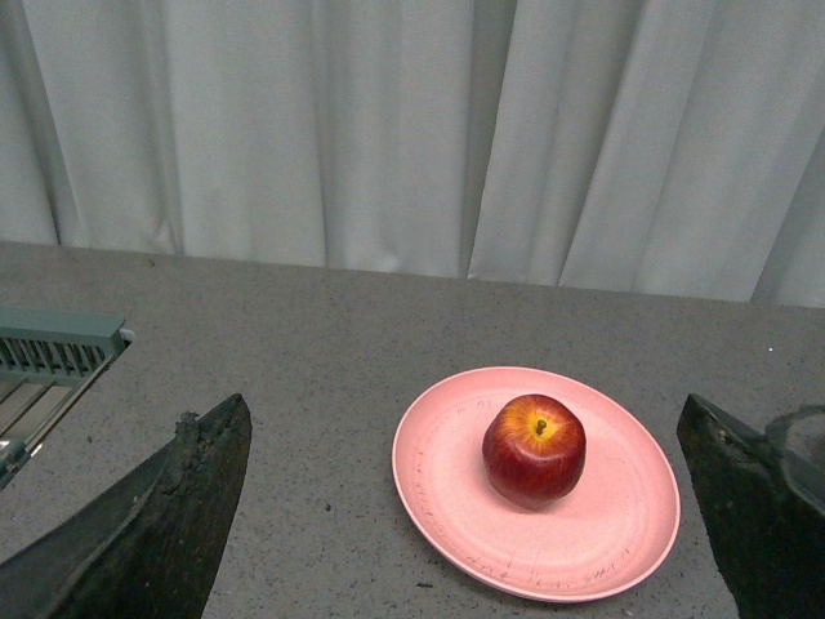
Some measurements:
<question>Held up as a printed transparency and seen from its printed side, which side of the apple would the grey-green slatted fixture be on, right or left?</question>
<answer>left</answer>
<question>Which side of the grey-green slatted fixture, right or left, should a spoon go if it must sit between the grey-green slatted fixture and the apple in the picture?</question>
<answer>right</answer>
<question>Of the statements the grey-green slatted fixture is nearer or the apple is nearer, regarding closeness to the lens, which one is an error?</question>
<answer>the grey-green slatted fixture is nearer</answer>
